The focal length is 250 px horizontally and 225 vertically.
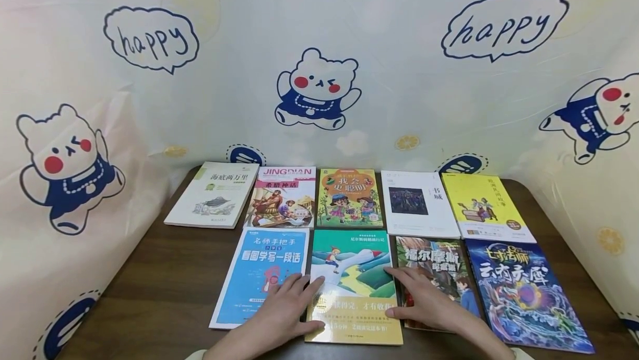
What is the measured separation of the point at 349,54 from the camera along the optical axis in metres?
0.475

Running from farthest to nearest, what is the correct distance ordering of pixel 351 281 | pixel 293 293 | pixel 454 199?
pixel 454 199, pixel 351 281, pixel 293 293

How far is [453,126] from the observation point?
0.588 m

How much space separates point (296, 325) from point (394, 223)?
340 mm

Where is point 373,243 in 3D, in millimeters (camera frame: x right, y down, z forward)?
(123, 160, 552)

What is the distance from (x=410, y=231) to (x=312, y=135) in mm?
367

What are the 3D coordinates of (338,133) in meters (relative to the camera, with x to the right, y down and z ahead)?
(0.049, -0.135, 0.648)

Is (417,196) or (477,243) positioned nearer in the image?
(477,243)

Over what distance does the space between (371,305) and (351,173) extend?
40.3cm

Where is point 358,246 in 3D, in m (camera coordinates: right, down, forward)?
(0.089, 0.165, 0.547)

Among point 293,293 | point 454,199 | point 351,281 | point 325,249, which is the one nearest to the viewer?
point 293,293

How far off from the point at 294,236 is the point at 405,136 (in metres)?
0.393

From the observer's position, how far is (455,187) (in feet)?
2.253

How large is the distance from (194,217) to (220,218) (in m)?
0.071

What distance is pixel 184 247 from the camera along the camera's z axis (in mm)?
572

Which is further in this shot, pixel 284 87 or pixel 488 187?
pixel 488 187

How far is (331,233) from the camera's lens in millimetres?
579

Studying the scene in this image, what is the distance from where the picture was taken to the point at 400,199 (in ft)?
2.172

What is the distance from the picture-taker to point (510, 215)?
0.609 metres

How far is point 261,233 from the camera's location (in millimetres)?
578

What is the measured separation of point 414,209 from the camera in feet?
2.094

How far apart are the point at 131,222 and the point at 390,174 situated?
2.178ft
